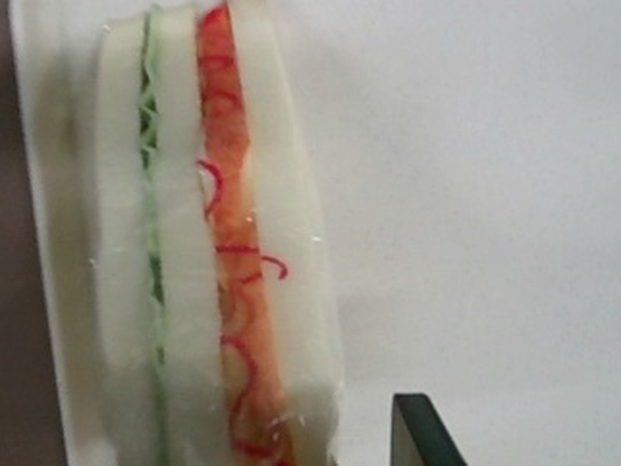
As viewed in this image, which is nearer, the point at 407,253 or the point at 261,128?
the point at 261,128

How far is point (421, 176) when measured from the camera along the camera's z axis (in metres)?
0.238

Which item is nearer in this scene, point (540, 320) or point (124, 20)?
point (124, 20)

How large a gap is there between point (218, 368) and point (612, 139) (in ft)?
0.509

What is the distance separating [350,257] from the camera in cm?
24.4

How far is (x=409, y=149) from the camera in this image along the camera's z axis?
0.235 metres

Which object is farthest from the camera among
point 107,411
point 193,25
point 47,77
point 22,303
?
point 22,303

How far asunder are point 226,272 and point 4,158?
0.104 meters

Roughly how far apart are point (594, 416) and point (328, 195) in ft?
0.412

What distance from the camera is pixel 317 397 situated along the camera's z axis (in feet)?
0.511

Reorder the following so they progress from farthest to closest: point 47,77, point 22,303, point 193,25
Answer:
point 22,303
point 47,77
point 193,25

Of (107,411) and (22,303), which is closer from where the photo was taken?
(107,411)

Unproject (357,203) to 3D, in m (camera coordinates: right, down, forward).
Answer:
(0.015, -0.010, 0.239)

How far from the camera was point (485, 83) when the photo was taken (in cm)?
23.1

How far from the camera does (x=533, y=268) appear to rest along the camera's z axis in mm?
252

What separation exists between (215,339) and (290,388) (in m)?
0.018

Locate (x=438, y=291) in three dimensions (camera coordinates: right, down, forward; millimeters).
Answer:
(42, 19, 251)

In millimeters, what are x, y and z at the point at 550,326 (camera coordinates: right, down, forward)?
(81, 31, 260)

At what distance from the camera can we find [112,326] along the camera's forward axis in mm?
160

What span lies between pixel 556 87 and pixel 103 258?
0.493 ft

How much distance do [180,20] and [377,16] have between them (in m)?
0.063

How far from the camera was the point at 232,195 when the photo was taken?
0.165 m

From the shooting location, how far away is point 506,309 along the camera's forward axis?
10.07 inches
